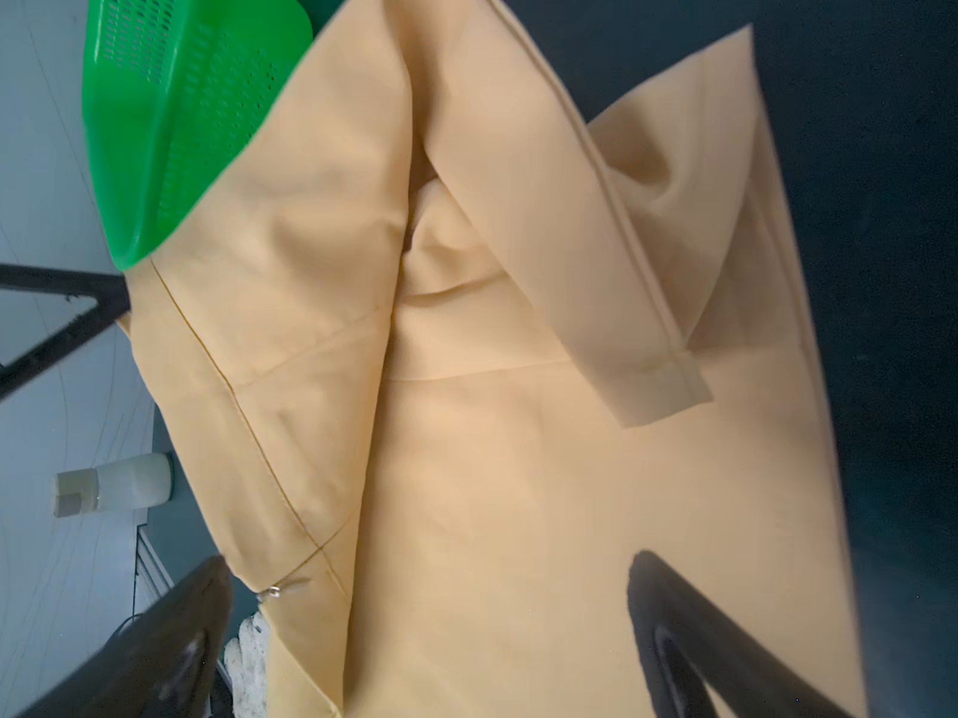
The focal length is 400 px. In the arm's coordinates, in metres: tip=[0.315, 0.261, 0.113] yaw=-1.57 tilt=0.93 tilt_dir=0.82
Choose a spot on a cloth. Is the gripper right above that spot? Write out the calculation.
Cloth: pixel (477, 355)
Where the gripper would land: (581, 502)
Gap right in the picture ≈ -0.039 m
Gap up in the picture ≈ 0.057 m
Picture right, in the arm's axes = (cos(yaw), sin(yaw)) = (cos(-1.57), sin(-1.57)) = (0.001, -1.000)
Picture up, in the arm's axes = (-sin(yaw), cos(yaw)) = (1.000, 0.001)
Move = gap right × picture right + gap up × picture up = -0.039 × (0.001, -1.000) + 0.057 × (1.000, 0.001) = (0.057, 0.039) m
Target = tip + move = (0.315, 0.261) + (0.057, 0.039) = (0.372, 0.300) m
Length of the move = √(0.057² + 0.039²) = 0.069 m
Lined up (within 0.02 m)? 0.069 ≥ 0.02, so no
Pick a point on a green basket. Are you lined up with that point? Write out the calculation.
Green basket: pixel (190, 66)
Where the gripper would land: (581, 502)
Gap right in the picture ≈ -0.195 m
Gap up in the picture ≈ 0.232 m
Picture right, in the arm's axes = (cos(yaw), sin(yaw)) = (cos(-1.57), sin(-1.57)) = (0.001, -1.000)
Picture up, in the arm's axes = (-sin(yaw), cos(yaw)) = (1.000, 0.001)
Move = gap right × picture right + gap up × picture up = -0.195 × (0.001, -1.000) + 0.232 × (1.000, 0.001) = (0.232, 0.195) m
Target = tip + move = (0.315, 0.261) + (0.232, 0.195) = (0.547, 0.456) m
Length of the move = √(0.232² + 0.195²) = 0.303 m
Lined up (within 0.02 m)? 0.303 ≥ 0.02, so no
